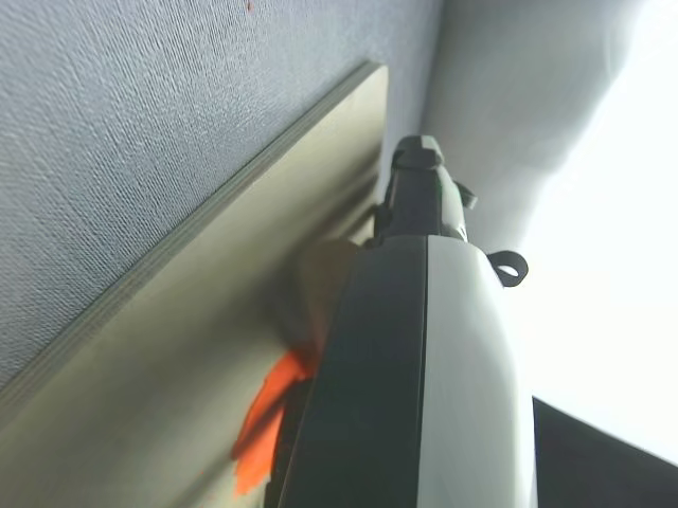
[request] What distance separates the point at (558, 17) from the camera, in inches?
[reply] 6.8
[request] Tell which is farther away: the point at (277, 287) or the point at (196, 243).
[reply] point at (277, 287)
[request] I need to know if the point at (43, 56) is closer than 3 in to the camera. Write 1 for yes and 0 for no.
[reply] 1
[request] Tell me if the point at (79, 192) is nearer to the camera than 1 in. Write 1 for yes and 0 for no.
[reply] 0
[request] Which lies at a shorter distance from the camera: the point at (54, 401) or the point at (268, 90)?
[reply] point at (54, 401)
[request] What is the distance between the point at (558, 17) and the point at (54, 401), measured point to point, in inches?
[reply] 9.7
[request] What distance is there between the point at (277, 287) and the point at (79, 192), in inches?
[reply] 2.9
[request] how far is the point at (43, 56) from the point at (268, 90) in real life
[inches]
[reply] 2.0
